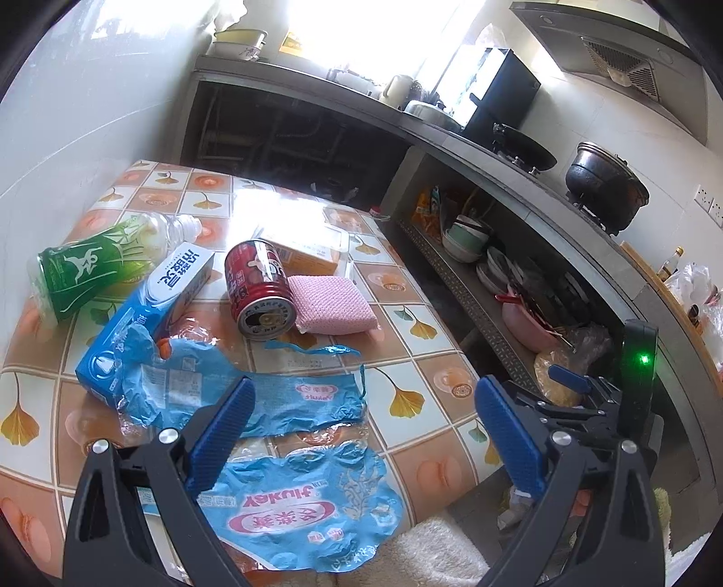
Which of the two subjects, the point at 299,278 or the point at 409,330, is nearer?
the point at 299,278

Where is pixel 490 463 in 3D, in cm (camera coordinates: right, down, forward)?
(15.1, 18.6, 26.1)

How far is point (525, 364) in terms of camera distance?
675 millimetres

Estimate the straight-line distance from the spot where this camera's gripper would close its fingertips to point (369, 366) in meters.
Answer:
0.176

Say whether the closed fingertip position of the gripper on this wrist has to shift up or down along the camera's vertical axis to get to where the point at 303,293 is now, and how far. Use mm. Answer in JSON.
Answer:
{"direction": "up", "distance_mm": 47}

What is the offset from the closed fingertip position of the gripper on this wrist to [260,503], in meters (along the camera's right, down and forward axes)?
(-0.071, 0.105, 0.019)

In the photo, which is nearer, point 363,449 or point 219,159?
point 363,449

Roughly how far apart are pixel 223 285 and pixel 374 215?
36.76 inches

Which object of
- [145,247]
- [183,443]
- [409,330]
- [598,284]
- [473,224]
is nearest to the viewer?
[183,443]

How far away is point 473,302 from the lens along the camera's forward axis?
834mm

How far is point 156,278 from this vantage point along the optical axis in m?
0.215

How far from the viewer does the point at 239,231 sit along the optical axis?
1.268 ft

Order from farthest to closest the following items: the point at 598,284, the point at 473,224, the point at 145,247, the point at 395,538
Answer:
1. the point at 473,224
2. the point at 598,284
3. the point at 145,247
4. the point at 395,538

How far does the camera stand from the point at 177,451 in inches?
2.38

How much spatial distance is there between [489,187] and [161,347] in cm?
86.0

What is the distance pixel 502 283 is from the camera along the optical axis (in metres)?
0.885

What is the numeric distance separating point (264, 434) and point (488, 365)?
1037 mm

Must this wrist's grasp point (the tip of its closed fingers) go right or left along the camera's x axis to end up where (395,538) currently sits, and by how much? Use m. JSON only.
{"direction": "right", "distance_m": 0.029}

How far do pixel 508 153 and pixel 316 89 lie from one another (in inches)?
30.97

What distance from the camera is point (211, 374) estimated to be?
19.9 centimetres

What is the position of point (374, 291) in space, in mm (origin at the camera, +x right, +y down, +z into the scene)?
(19, -19, 417)

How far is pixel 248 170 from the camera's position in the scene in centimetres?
131.5

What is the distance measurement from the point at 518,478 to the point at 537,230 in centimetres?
72.0

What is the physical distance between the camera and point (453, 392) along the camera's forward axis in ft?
1.059

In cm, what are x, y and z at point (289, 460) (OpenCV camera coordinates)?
(-5.6, 12.1, 18.6)

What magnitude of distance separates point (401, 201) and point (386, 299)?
0.839m

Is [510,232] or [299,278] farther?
[510,232]
